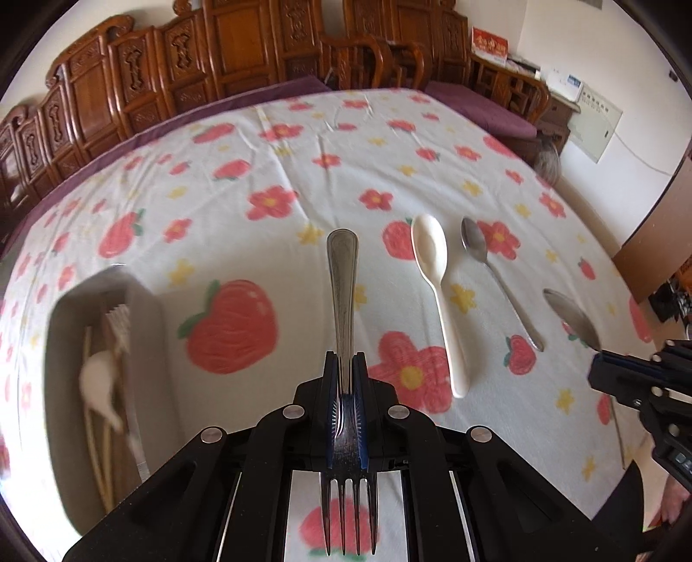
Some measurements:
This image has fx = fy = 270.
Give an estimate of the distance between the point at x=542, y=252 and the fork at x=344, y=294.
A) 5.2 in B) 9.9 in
B
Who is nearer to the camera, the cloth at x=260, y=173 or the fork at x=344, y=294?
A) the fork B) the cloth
A
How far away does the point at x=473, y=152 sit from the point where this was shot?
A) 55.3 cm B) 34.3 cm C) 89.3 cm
B
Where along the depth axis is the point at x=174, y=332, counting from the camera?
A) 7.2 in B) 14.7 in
A
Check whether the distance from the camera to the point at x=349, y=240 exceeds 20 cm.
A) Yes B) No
B
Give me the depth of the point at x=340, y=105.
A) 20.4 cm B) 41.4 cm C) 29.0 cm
B
